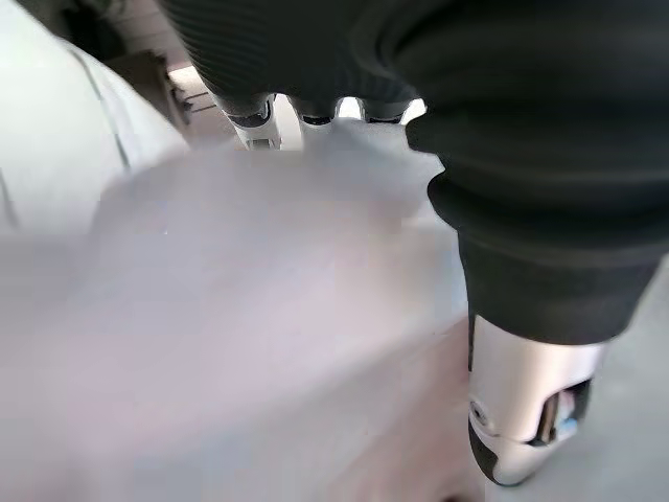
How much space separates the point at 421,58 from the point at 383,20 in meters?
0.019

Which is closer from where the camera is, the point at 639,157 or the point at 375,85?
the point at 639,157

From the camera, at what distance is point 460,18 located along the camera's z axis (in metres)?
0.103

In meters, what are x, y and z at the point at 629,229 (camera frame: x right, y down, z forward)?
(0.108, -0.015, 0.122)

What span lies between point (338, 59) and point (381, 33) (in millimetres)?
37

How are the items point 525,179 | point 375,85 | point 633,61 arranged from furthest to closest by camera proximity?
1. point 375,85
2. point 525,179
3. point 633,61

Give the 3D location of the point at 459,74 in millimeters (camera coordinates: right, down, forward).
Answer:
(41, -68, 113)

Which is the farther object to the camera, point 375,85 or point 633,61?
point 375,85

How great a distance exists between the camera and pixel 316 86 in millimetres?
178

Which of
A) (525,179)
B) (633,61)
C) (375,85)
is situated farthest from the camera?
(375,85)

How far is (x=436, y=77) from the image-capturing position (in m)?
0.120

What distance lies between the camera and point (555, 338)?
0.539ft

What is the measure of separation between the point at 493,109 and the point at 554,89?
0.060ft

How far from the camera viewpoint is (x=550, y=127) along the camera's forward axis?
10.4 cm

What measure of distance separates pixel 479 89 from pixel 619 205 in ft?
0.217

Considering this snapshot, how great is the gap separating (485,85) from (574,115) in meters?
0.029

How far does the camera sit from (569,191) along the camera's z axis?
118 mm

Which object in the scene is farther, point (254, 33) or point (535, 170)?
point (254, 33)

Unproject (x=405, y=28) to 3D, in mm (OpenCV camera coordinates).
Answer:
(22, -85, 115)

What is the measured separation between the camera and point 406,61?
12.3 cm

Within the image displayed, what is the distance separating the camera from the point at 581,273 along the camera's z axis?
139 mm

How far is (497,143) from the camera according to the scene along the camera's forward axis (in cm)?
11.5

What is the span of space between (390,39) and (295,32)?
0.164ft
